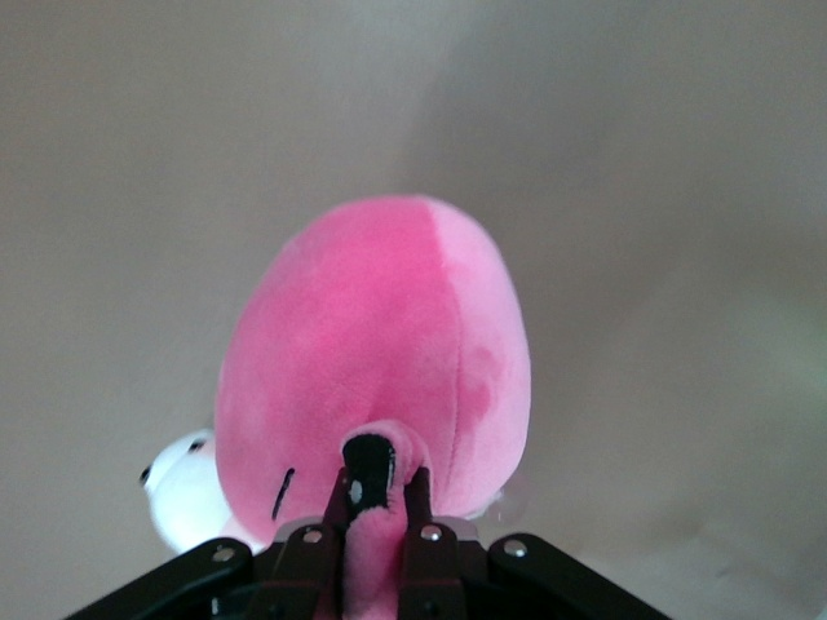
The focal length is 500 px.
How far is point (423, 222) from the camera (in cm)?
20.9
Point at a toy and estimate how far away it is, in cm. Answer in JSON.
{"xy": [380, 335], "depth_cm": 19.5}
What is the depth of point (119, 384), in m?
0.51
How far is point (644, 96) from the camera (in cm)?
43.4
